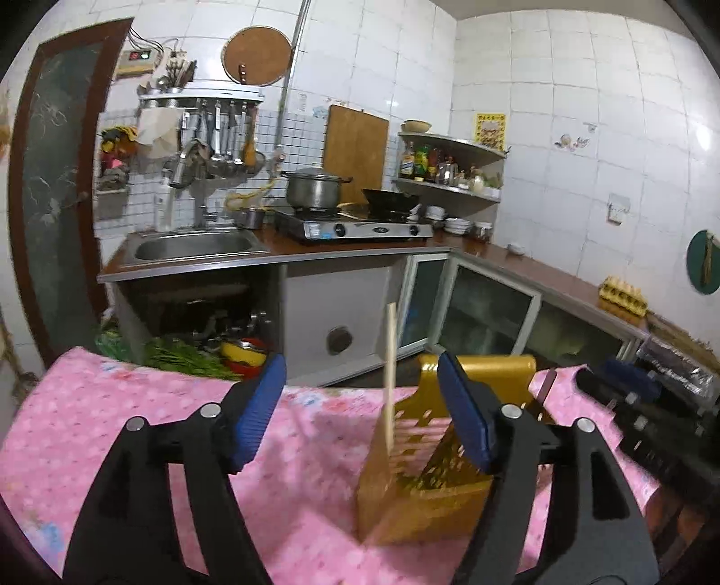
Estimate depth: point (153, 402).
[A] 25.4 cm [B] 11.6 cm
[A] 25.4 cm
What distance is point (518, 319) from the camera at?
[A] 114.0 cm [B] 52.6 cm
[A] 114.0 cm
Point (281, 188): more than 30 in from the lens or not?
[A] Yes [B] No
[A] Yes
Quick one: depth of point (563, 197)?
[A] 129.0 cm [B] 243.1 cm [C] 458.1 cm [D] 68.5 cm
[A] 129.0 cm
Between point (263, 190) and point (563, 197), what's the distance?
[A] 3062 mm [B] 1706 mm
[B] 1706 mm
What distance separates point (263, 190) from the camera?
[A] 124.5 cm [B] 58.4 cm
[A] 124.5 cm
